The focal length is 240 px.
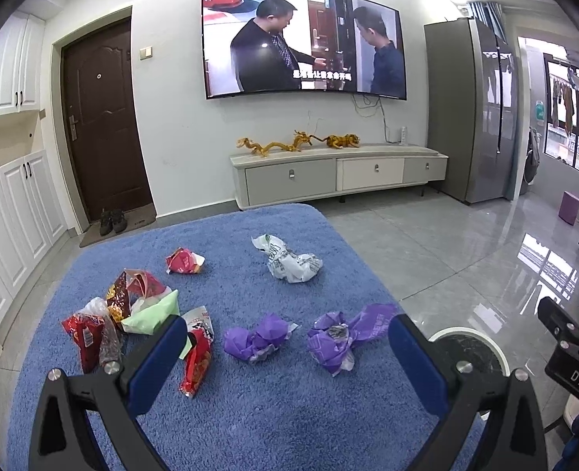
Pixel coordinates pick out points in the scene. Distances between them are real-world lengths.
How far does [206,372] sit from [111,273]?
306mm

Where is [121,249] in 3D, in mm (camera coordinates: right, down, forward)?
(-365, 27, 431)

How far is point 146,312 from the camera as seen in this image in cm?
22.7

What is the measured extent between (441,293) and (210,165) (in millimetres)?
1543

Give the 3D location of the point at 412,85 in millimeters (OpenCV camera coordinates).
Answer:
(1116, -1374, 1667)

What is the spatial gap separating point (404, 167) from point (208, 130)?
1.456 meters

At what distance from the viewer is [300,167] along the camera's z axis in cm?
143.3

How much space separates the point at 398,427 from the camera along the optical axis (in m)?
0.142

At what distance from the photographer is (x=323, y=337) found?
0.195 m

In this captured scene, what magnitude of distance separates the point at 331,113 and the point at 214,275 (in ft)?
5.342

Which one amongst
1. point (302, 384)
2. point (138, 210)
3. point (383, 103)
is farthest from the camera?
point (138, 210)

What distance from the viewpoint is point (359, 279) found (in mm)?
320

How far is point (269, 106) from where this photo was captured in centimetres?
144.4

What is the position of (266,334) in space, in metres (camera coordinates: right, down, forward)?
(-0.022, 0.093, 0.214)

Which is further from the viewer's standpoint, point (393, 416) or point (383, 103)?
point (383, 103)

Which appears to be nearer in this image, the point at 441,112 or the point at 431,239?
the point at 431,239

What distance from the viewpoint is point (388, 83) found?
1.525 m

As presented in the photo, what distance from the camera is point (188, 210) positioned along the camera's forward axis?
5.342ft

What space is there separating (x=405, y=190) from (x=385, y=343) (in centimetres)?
212.6

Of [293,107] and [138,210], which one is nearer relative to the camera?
[293,107]

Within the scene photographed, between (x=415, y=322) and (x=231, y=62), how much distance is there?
5.494ft

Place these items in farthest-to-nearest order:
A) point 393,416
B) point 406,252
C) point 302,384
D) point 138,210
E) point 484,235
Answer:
point 138,210 > point 484,235 > point 406,252 > point 302,384 > point 393,416

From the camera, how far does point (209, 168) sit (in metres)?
1.530
